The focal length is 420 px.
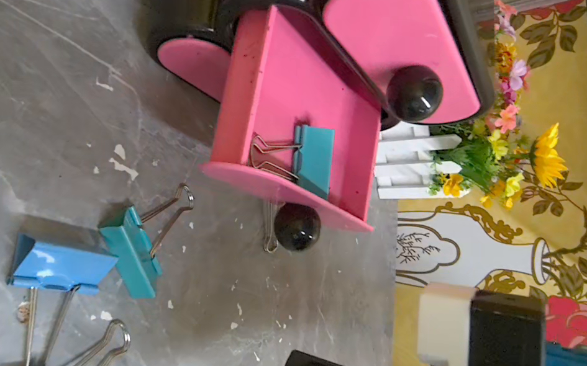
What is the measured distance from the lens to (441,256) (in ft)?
2.576

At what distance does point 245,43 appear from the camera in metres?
0.223

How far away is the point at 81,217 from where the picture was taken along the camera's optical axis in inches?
8.74

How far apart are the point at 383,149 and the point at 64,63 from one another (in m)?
0.499

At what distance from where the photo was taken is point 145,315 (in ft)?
0.861

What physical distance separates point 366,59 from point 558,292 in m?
0.613

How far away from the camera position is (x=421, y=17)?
0.212 meters

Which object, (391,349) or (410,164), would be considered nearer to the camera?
(410,164)

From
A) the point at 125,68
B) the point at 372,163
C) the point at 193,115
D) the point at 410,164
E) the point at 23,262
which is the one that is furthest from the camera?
the point at 410,164

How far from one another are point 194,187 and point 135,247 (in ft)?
0.266

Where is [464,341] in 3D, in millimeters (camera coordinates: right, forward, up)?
(66, 183, -59)

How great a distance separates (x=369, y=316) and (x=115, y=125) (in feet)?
1.617

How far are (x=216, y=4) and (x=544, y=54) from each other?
723 mm

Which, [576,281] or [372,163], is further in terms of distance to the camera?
[576,281]

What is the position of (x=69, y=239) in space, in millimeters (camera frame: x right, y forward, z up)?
(-126, 215, -30)

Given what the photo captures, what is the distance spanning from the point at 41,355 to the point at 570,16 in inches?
34.98

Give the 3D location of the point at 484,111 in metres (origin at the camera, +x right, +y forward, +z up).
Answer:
(0.127, 0.319, 0.047)

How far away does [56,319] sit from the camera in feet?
0.679

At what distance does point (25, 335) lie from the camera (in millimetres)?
192

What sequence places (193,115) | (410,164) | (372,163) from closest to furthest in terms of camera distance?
(193,115) → (372,163) → (410,164)

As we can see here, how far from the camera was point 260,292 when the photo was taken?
0.386 meters

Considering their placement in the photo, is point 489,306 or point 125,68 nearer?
point 489,306

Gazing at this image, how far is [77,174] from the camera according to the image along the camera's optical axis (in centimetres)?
22.0
